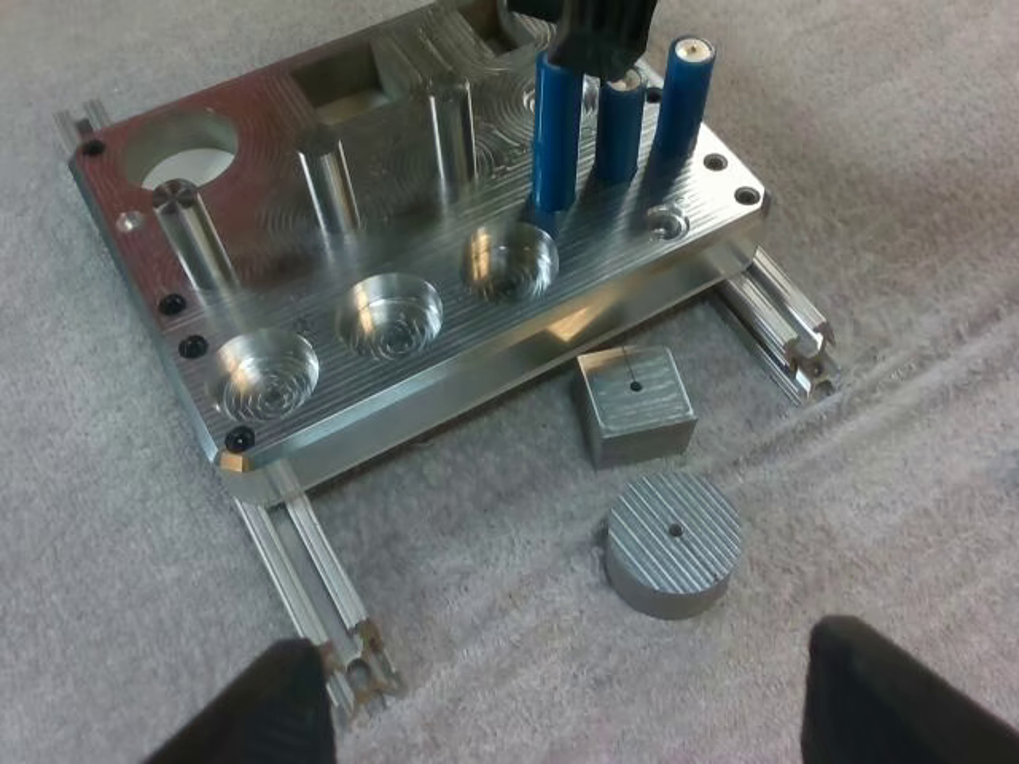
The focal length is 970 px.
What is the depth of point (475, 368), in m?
0.372
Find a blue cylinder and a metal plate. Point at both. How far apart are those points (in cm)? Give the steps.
Blue cylinder: at (558, 86), depth: about 34.2 cm
Metal plate: at (327, 390), depth: about 35.6 cm
Gap across the image: about 13.6 cm
Depth gap = 35.6 - 34.2 = 1.4 cm
Total distance = sqrt(gap across the image^2 + depth gap^2) = sqrt(13.6^2 + 1.4^2) = 13.7 cm
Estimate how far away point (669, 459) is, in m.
0.402
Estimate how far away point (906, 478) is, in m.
0.398
